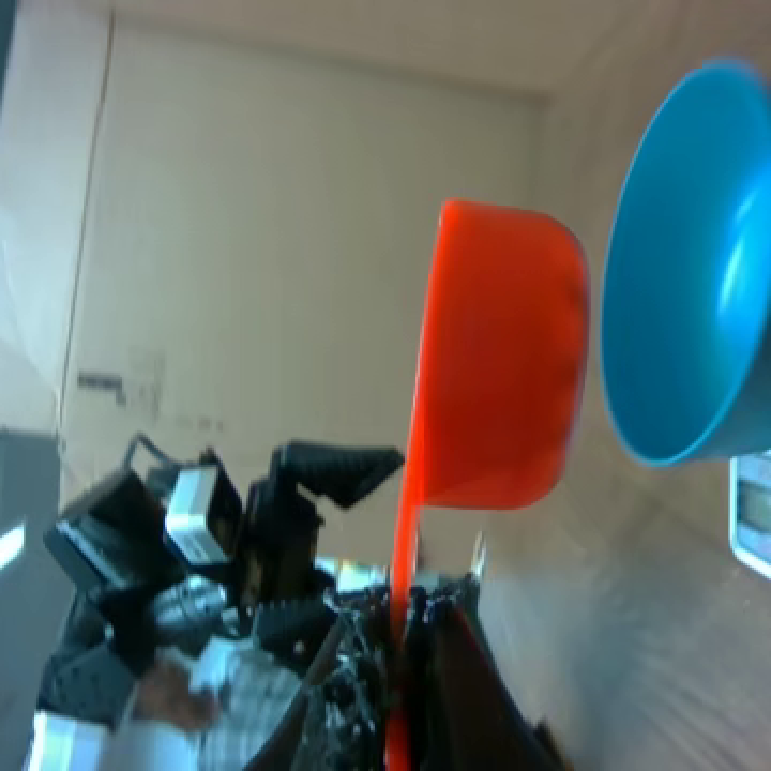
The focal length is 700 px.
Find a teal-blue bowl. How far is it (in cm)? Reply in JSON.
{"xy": [739, 292], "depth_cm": 35.2}
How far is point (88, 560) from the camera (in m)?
0.447
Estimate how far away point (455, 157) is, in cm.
104.0
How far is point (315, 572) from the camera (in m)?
0.448
